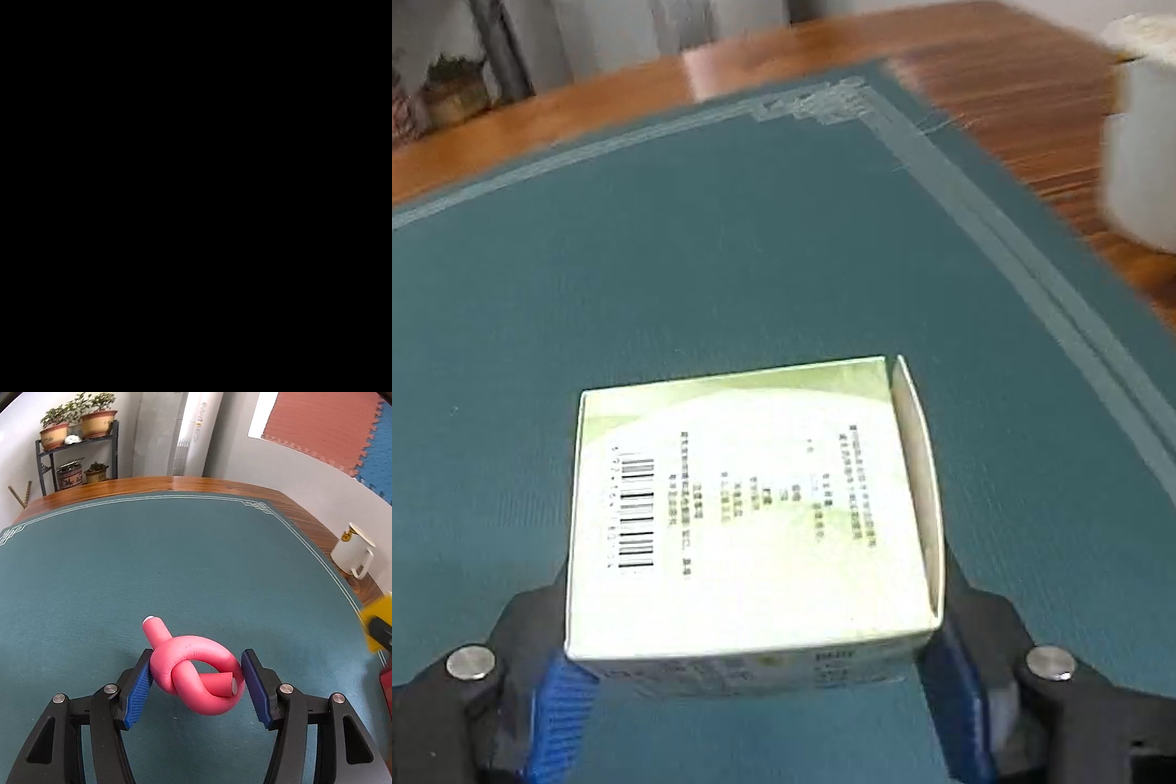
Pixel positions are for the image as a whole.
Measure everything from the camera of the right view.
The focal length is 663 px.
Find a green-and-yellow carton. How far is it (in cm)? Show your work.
Pixel: (756, 509)
Edge pixels: (570, 530), (942, 510)
Span in the image = sqrt((942 - 570)^2 + (530 - 510)^2) = 373 px
Actual span ≈ 5.4 cm
Depth = focal length * actual span / span in the image = 663 * 5.4 / 373 = 9.6 cm
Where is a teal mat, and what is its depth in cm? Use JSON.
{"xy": [450, 330], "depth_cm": 33.6}
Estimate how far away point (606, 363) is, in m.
0.288
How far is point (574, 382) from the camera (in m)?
0.283
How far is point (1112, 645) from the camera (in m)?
0.156
